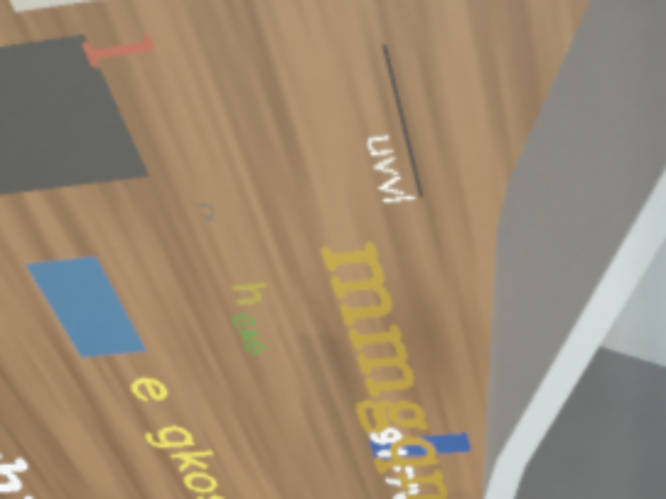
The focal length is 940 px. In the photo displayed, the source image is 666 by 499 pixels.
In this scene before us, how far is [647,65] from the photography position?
0.346 feet

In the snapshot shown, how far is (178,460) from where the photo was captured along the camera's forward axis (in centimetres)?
23.2

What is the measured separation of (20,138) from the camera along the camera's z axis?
0.599 feet

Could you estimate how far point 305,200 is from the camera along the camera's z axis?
180mm
